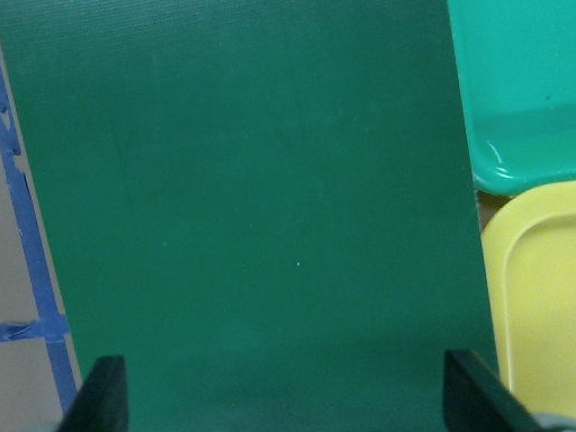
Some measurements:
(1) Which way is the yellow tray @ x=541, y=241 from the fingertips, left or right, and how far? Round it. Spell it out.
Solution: Right thirteen centimetres
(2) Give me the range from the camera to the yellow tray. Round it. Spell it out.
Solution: Twenty-five centimetres
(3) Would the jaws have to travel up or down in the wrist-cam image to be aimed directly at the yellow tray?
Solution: Up
